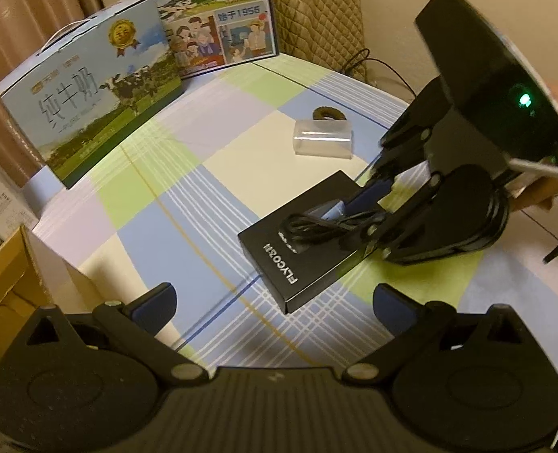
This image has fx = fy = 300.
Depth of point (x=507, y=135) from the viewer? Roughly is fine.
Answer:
The camera is 81 mm from point (x=507, y=135).
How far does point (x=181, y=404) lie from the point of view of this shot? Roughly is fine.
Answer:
It's 50 mm away.
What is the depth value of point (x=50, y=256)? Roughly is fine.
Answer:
Its depth is about 224 mm.
